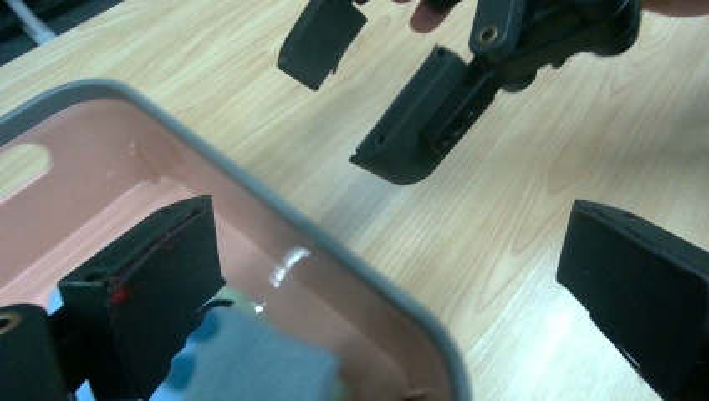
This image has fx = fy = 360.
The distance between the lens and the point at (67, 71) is 346 millimeters.
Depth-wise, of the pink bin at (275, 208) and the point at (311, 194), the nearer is the pink bin at (275, 208).
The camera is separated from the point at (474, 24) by 93 millimeters.
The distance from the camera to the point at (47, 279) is 235 millimeters.
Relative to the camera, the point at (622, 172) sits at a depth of 270 millimeters.
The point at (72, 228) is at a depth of 250 millimeters.
